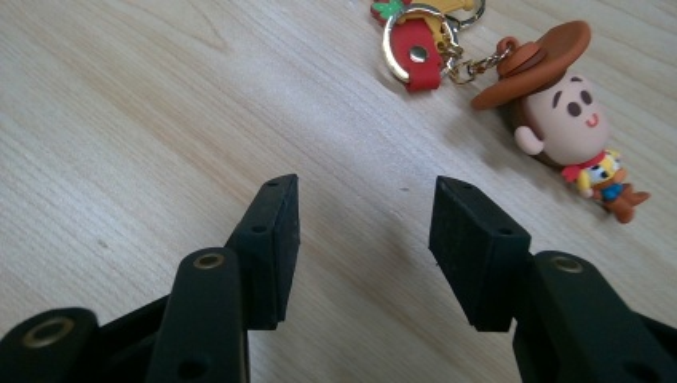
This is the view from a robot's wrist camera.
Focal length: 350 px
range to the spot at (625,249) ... 12.6 cm
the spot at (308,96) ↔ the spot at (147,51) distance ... 6.2 cm
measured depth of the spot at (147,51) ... 12.8 cm
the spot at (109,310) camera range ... 10.7 cm
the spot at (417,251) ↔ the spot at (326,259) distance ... 3.1 cm
